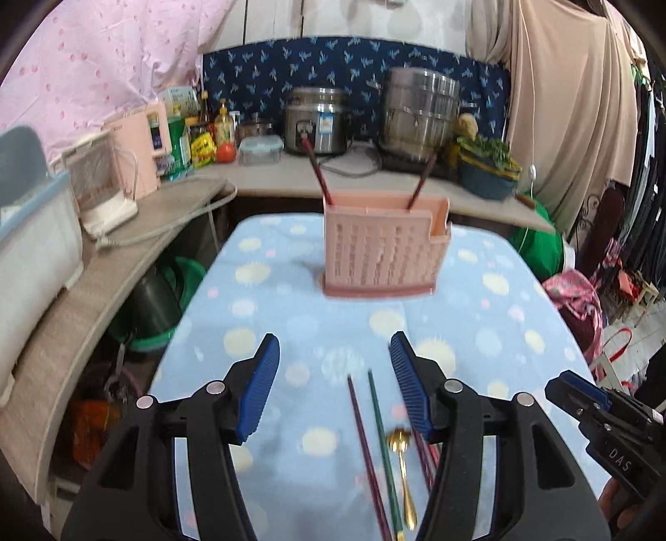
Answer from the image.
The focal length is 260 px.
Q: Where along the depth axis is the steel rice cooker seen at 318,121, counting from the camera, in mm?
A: Estimated at 764 millimetres.
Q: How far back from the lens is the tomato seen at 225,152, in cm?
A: Roughly 78.5 centimetres from the viewpoint.
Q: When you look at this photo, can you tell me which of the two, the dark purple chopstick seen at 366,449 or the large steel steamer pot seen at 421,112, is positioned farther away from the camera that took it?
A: Probably the large steel steamer pot.
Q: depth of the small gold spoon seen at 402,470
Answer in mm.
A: Depth: 196 millimetres.
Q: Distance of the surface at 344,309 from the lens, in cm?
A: 37.2 centimetres or so.
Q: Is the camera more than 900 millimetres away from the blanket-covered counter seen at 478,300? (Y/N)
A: N
